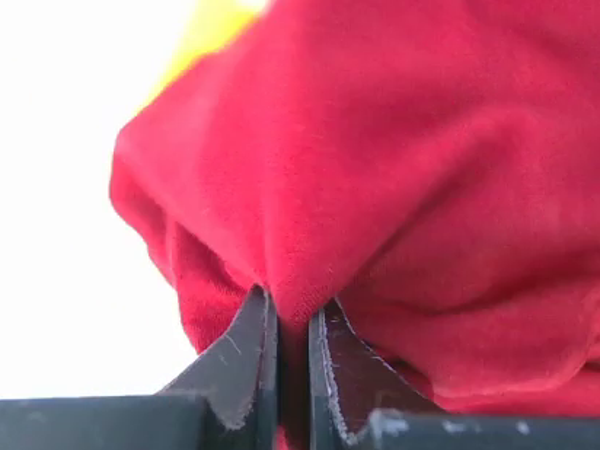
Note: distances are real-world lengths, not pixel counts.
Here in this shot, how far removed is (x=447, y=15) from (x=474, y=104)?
0.112ft

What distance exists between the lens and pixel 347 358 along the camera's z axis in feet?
0.309

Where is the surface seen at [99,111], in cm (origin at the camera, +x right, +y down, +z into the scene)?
(-12.7, -7.2, 36.2)

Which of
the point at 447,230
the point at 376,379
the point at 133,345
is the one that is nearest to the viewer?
the point at 376,379

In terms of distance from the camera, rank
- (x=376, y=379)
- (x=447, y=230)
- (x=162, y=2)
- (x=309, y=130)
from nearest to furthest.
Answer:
1. (x=376, y=379)
2. (x=309, y=130)
3. (x=447, y=230)
4. (x=162, y=2)

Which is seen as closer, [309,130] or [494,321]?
[309,130]

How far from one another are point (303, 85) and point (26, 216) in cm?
29.4

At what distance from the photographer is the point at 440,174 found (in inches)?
6.97

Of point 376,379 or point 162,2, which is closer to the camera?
point 376,379

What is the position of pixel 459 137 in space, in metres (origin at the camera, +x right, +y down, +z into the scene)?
(0.052, -0.028, 0.185)

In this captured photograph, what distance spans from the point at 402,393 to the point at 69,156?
34.2cm

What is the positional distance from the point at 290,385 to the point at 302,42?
0.105 meters

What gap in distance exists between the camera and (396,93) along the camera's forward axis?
0.181 metres

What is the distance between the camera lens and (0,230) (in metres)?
0.398

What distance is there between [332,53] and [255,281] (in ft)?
0.258

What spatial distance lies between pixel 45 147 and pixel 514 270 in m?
0.307

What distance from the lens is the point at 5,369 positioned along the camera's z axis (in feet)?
1.351

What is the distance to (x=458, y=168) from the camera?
7.22 inches

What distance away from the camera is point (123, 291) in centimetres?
37.2

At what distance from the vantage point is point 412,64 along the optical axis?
189 millimetres

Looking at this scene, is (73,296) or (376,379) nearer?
(376,379)

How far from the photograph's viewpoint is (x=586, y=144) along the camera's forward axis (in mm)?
214

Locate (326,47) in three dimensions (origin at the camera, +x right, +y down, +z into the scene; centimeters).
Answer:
(0.8, -5.5, 17.7)
